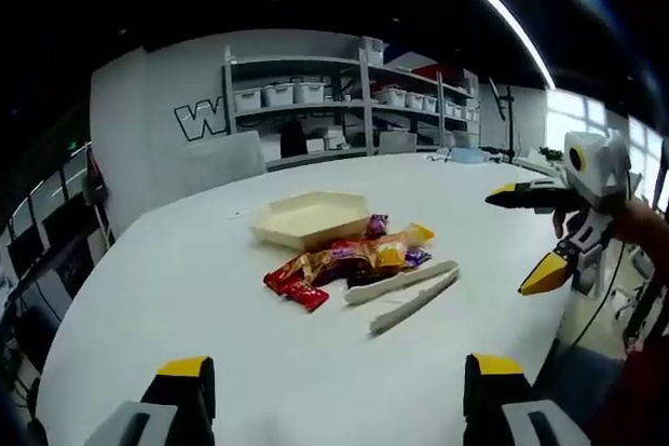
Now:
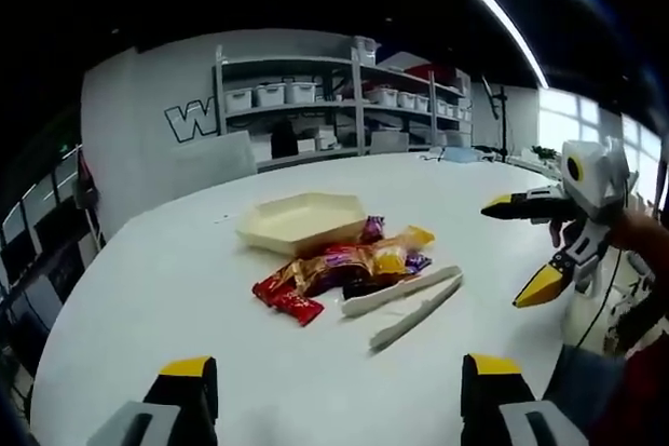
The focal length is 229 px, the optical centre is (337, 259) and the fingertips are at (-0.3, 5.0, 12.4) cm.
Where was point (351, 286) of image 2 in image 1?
[354, 278]
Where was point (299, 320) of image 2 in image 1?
[306, 306]
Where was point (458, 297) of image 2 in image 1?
[454, 289]
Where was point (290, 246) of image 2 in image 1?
[299, 241]
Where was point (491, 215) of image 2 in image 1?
[495, 203]
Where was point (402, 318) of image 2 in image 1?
[401, 305]
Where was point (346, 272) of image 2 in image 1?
[350, 264]
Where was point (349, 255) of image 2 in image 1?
[353, 249]
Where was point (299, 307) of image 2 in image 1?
[306, 295]
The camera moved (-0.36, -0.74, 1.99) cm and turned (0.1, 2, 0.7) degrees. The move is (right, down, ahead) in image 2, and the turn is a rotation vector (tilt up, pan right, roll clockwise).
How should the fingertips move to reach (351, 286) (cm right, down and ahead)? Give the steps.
In image 1: (354, 278)
Lens distortion: small
With the camera's turn undone = (354, 278) rotated by (-0.1, -2, -0.7) degrees = (346, 278)
Disparity in y = 278 - 286 = -8 px, too small to triangulate
Depth ~ 22.6 cm
Right of the camera = (x - centre x) * depth / focal length = (351 - 337) * 22.6 / 229 = 1.4 cm
Down from the camera = (y - centre y) * depth / focal length = (286 - 259) * 22.6 / 229 = 2.7 cm
From the fingertips = (right, down, depth) - fingertips = (1.4, 2.7, 22.6) - (-0.3, 5.0, 12.4) = (1.7, -2.3, 10.2) cm
Between the fingers? no
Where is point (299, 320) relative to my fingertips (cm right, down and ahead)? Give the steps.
In image 1: (306, 306)
Lens distortion: small
With the camera's turn undone = (306, 306) rotated by (-0.1, -2, -0.7) degrees = (298, 307)
Disparity in y = 307 - 320 = -13 px
Pixels from centre = 307 - 259 = 48 px
Depth = (focal length * move down - pixels from centre * move ahead) / disparity = (229 * (-0.74) - 48 * 1.99) / (-13) = (-169.46 - 95.52) / (-13) = -264.98 / (-13) = 20.4 cm
Right of the camera ~ -3.5 cm
Down from the camera ~ 5.6 cm
From the fingertips = (right, down, depth) - fingertips = (-3.5, 5.6, 20.4) - (-0.3, 5.0, 12.4) = (-3.2, 0.6, 8.0) cm
Between the fingers? no
